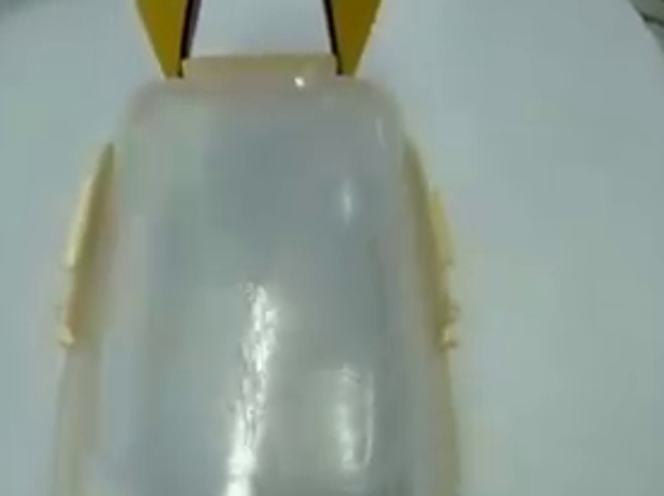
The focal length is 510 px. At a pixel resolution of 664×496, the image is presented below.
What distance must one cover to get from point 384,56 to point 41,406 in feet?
0.978

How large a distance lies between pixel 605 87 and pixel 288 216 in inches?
10.23

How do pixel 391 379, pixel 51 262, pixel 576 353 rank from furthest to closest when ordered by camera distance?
1. pixel 51 262
2. pixel 576 353
3. pixel 391 379

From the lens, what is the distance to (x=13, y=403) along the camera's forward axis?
0.693 feet

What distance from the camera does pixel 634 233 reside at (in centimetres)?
25.4

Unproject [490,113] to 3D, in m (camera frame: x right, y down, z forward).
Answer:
(0.099, -0.085, 0.299)

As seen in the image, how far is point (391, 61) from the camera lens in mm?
327

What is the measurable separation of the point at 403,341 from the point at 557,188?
0.142 m

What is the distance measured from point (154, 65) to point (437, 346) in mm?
276

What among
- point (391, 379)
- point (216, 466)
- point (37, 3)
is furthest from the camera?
point (37, 3)

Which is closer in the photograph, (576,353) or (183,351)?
(183,351)

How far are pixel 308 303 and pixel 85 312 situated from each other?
9.5 cm

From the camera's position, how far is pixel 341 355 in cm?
19.7

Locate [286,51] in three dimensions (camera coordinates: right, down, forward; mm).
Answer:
(-27, -138, 337)

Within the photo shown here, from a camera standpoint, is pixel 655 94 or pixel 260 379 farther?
pixel 655 94

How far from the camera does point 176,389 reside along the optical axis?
0.185m

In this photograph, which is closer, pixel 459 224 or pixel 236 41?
pixel 459 224

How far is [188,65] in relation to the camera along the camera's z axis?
0.649 feet

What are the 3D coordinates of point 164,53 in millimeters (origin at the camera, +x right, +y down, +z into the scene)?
(-64, -81, 188)

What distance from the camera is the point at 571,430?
201 millimetres

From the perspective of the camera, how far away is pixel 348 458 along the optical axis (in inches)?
6.96

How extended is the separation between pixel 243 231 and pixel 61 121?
0.197 metres

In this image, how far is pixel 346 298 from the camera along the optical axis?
0.685ft
